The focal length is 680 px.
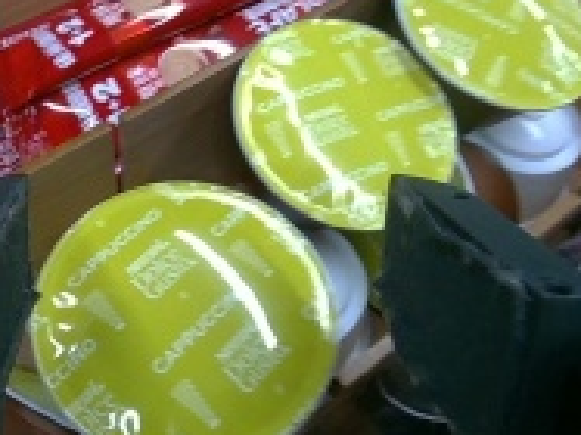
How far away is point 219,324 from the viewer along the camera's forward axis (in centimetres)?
10.4

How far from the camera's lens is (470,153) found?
0.601 feet

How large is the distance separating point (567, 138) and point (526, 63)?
0.138ft

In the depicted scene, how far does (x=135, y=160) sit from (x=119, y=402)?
77 mm

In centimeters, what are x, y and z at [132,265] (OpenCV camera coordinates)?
(-2.5, 0.8, 10.3)

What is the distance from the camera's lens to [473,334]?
0.258 feet

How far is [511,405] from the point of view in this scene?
74 millimetres

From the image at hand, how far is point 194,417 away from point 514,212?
11.8 centimetres

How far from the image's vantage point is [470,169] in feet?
0.580

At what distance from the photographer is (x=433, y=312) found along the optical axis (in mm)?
85

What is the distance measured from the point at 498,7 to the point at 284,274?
9.9 cm

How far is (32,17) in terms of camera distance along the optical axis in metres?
0.191

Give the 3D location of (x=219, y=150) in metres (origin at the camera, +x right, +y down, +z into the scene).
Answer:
(-0.019, -0.018, 0.179)

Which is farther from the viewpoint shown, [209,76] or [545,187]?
[545,187]

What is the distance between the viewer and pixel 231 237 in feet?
0.383

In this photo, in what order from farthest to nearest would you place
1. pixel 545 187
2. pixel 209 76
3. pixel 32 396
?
pixel 545 187, pixel 209 76, pixel 32 396

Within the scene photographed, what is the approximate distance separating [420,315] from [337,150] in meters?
0.070

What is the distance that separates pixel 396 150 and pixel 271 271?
0.054 m

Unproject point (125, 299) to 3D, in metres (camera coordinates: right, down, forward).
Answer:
(-0.024, 0.012, 0.097)

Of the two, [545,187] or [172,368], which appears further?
[545,187]

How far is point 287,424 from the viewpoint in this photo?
0.099 metres

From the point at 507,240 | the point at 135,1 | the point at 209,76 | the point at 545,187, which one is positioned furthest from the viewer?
the point at 545,187

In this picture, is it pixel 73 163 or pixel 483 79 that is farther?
pixel 483 79
